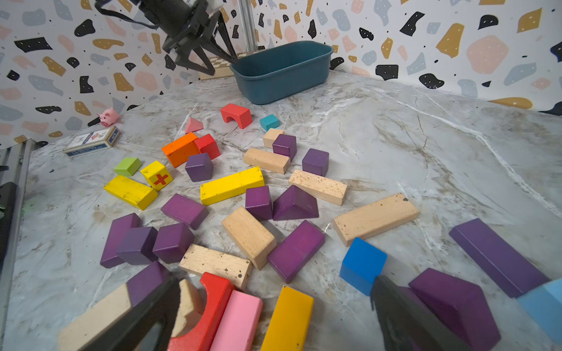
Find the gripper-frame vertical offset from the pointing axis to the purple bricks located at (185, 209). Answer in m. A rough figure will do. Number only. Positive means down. +0.07
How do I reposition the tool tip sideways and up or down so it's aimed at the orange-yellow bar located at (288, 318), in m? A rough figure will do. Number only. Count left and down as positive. -0.01, +0.08
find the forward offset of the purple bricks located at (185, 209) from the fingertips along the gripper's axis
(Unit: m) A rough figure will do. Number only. 0.15
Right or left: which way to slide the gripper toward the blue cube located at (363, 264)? right
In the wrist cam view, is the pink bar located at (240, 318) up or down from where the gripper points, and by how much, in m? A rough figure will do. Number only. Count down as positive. +0.09
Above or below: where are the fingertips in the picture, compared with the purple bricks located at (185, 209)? below
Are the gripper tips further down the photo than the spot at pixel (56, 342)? no
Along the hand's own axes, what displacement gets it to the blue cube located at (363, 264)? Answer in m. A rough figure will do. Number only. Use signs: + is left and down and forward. -0.07, +0.05, +0.06
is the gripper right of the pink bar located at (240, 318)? yes
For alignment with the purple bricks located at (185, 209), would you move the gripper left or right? left
